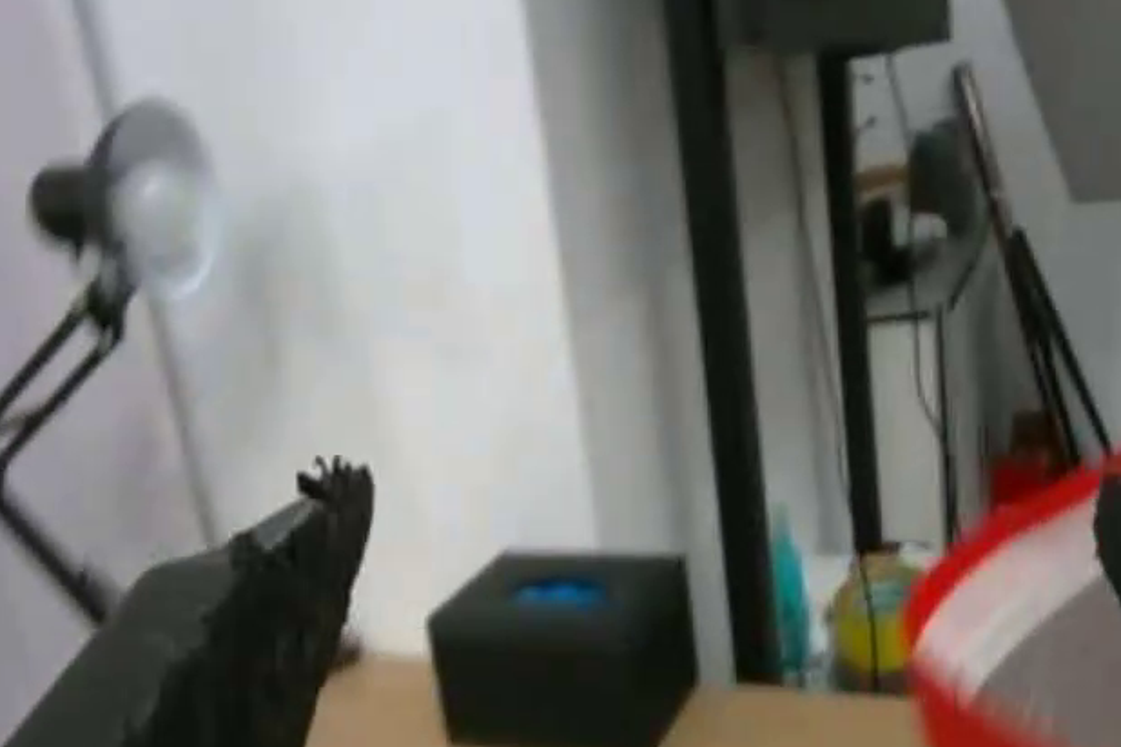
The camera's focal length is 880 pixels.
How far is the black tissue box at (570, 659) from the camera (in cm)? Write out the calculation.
Real size ≈ 22.8 cm
Edges: (433, 656), (696, 662)
Size in the image = √((696 - 433)² + (662 - 656)²) = 263 px
Depth = focal length · real size / size in the image = 880 · 22.8 / 263 = 76.3 cm
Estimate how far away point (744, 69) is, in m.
1.081
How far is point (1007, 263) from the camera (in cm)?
241.9
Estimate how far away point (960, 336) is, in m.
1.937
